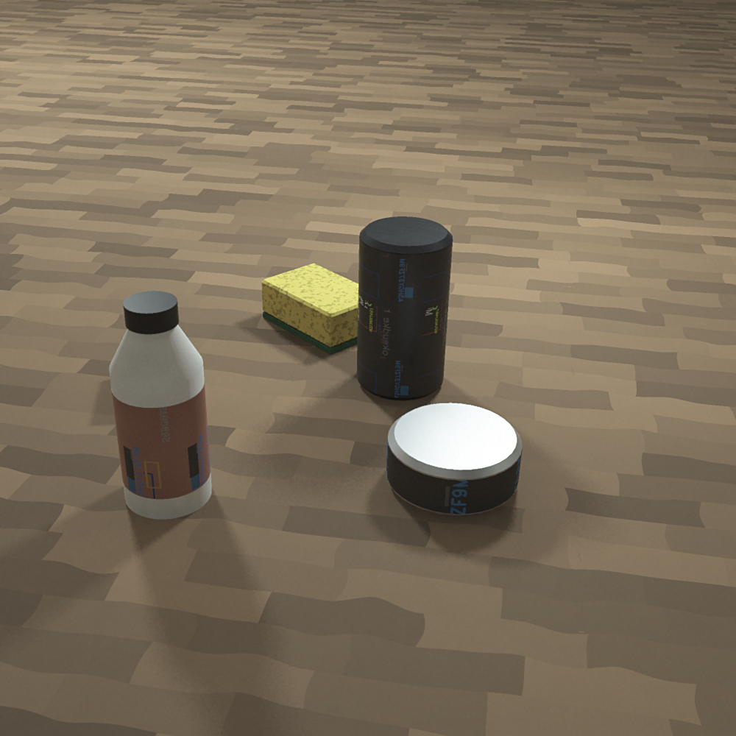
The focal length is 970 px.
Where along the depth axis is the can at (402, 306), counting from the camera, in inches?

About 26.5 inches

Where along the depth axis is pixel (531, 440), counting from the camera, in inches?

About 26.4 inches

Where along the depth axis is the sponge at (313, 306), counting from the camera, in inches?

About 30.4 inches

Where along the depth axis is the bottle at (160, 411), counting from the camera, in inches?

About 21.6 inches

